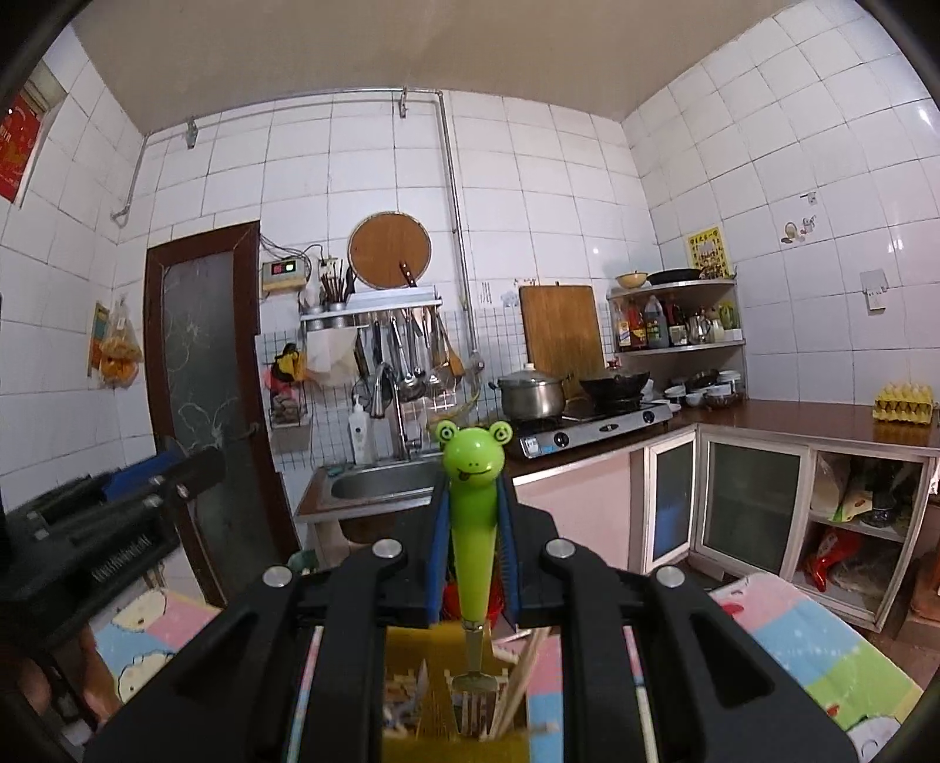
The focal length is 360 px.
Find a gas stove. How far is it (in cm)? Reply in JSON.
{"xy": [582, 425], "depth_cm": 124.2}
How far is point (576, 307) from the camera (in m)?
1.771
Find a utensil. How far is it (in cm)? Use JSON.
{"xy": [530, 395], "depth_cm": 128.3}
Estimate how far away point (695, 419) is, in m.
1.380
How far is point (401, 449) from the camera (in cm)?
148.4
